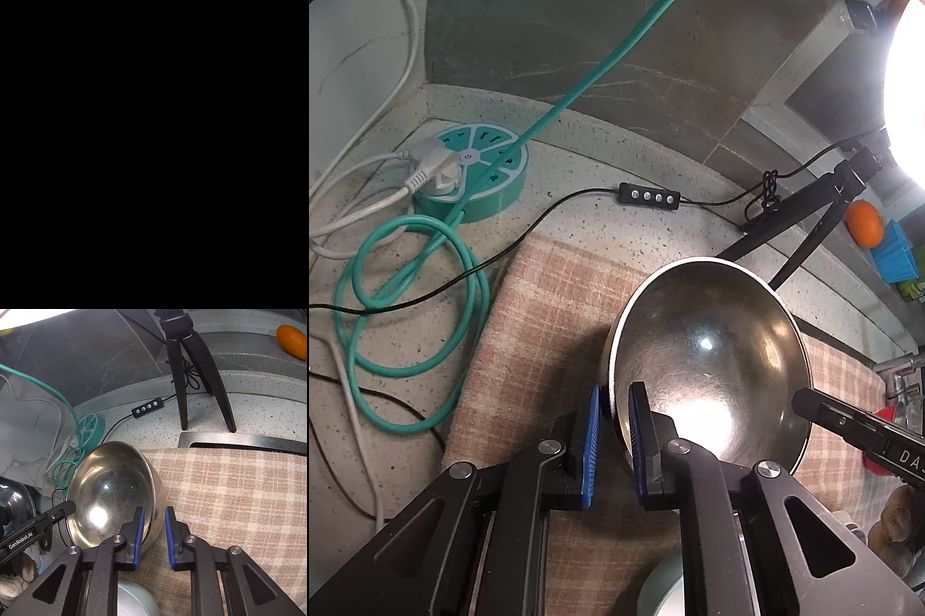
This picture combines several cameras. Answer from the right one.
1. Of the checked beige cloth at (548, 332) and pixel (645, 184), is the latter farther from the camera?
Yes.
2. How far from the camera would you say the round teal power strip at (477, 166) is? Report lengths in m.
Roughly 0.217 metres.
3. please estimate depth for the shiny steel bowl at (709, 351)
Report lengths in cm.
Roughly 18.6 centimetres.
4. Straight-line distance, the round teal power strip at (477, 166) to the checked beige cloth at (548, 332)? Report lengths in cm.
Roughly 16.7 centimetres.
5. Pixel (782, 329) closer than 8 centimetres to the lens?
No.
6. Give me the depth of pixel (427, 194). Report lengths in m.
Roughly 0.192 metres.
